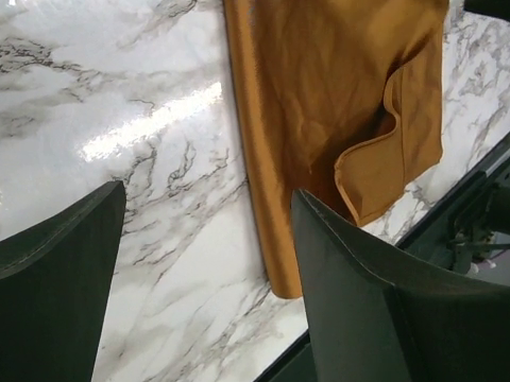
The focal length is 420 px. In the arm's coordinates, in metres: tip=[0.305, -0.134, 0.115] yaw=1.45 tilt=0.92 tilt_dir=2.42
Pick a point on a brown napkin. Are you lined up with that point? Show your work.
Brown napkin: at (335, 19)
Going straight down, the gripper lands at: (105, 158)
Offset right in the image ≈ 0.185 m
Offset up in the image ≈ 0.089 m
Image right, in the arm's axes = (cos(yaw), sin(yaw)) = (cos(1.45), sin(1.45)) = (0.121, 0.993)
Image up, in the arm's axes = (-sin(yaw), cos(yaw)) = (-0.993, 0.121)
Move = offset right · image right + offset up · image up = 0.185 · (0.121, 0.993) + 0.089 · (-0.993, 0.121) = (-0.066, 0.194) m
Goal = tip + move = (0.305, -0.134) + (-0.066, 0.194) = (0.239, 0.060) m
Length of the move = √((-0.066)² + 0.194²) = 0.205 m
Lined up (within 0.02 m)? 0.205 ≥ 0.02, so no
